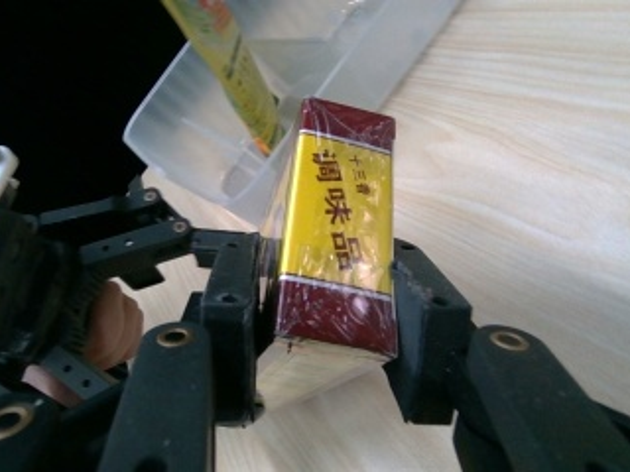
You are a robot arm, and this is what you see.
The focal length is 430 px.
The box @ (339, 236) has a depth from the camera of 8.9 cm.
As the crow flies, pixel (162, 268) to the box @ (339, 236) is 31.5 cm.
Of the pair pixel (577, 162) and pixel (564, 26), the one farther out is pixel (564, 26).
